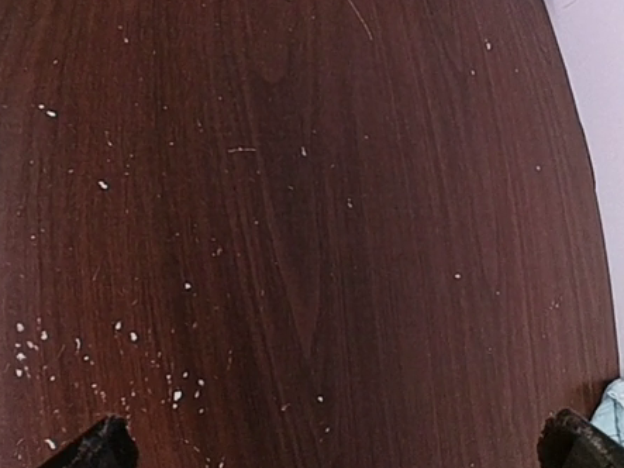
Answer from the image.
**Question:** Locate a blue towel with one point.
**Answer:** (x=617, y=410)

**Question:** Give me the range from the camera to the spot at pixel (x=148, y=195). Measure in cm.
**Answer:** 25.6

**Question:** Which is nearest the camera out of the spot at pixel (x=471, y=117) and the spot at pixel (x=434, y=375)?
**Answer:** spot at pixel (x=434, y=375)

